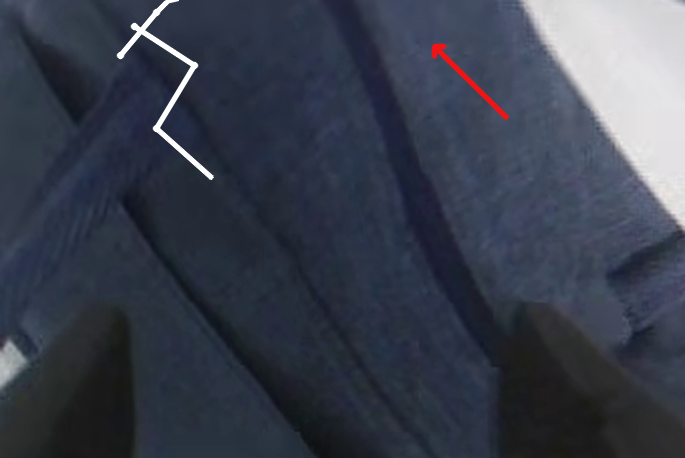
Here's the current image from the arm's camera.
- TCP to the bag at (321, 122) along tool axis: 100 mm
